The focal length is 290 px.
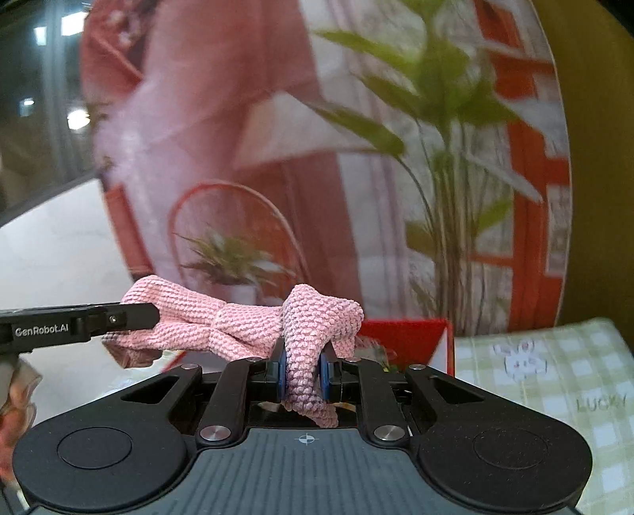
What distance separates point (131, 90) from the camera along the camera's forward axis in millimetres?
598

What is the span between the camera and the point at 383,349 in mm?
324

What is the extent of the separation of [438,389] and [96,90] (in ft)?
3.750

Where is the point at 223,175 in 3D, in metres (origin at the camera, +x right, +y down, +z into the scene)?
(-0.171, -0.218, 0.594)

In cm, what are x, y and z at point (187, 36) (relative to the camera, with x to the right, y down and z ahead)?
(-26.0, -54.1, 46.1)

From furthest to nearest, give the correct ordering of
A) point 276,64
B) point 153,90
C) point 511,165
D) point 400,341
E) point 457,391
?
point 153,90 → point 276,64 → point 511,165 → point 400,341 → point 457,391

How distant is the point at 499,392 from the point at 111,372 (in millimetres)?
1383

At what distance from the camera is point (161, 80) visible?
54.5 centimetres

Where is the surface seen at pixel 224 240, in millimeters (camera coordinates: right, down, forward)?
(-184, -85, 675)

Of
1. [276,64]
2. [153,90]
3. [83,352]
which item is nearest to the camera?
[276,64]

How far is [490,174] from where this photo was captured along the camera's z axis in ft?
1.192

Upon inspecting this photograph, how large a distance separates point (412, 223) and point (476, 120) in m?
0.206

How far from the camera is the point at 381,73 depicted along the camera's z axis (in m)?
0.369

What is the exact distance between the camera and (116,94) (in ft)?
2.055

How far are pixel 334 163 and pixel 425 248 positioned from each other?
0.213 meters

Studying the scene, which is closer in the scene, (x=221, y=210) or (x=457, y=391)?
(x=457, y=391)

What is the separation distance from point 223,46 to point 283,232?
423 mm

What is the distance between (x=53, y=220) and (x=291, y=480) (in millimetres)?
1297

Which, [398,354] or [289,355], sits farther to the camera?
[398,354]

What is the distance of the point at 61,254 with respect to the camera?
88.4cm

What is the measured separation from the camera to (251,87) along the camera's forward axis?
18.55 inches

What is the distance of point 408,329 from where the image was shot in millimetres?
303

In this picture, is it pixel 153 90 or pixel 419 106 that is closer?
pixel 419 106
